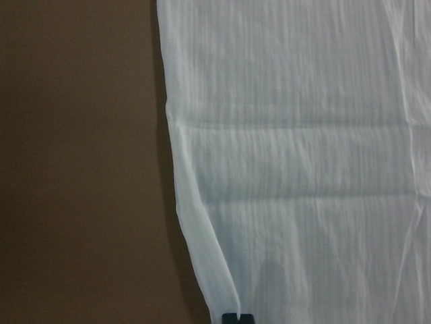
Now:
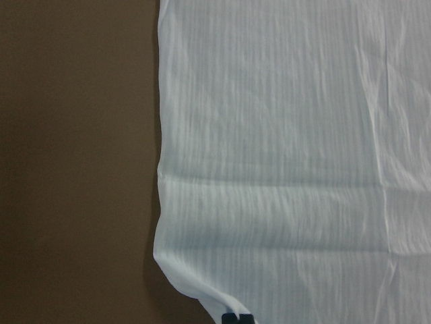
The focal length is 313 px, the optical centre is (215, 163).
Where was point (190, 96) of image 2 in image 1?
[191, 31]
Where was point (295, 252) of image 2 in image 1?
[314, 198]
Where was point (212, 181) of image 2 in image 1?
[221, 125]
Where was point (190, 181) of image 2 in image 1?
[197, 127]
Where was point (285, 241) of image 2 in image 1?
[304, 188]
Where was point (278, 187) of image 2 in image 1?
[293, 130]
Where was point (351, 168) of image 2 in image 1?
[374, 106]
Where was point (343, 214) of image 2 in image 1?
[366, 156]
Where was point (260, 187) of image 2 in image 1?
[274, 130]
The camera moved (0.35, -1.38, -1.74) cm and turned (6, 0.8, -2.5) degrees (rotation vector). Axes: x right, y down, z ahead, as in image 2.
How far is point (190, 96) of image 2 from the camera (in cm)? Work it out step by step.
Same point in image 1: (191, 31)
Lens distortion: small
Corrected for the turn = (191, 31) rotated by (-6, -0.8, 2.5) degrees = (192, 67)
Parallax in y = 67 − 96 = -29 px
Pixels from centre = 67 − 163 = -96 px
Depth = (focal length × move down − pixels from centre × move ahead) ÷ parallax = (313 × (-1.38) − (-96) × (-1.74)) ÷ (-29) = (-431.94 − 167.04) ÷ (-29) = -598.98 ÷ (-29) = 20.7 cm
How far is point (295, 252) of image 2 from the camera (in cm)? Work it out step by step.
Same point in image 1: (314, 198)
Lens distortion: small
Corrected for the turn = (314, 198) rotated by (-6, -0.8, 2.5) degrees = (309, 236)
Parallax in y = 236 − 252 = -16 px
Pixels from centre = 236 − 163 = 73 px
Depth = (focal length × move down − pixels from centre × move ahead) ÷ parallax = (313 × (-1.38) − 73 × (-1.74)) ÷ (-16) = (-431.94 − (-127.02)) ÷ (-16) = -304.92 ÷ (-16) = 19.1 cm
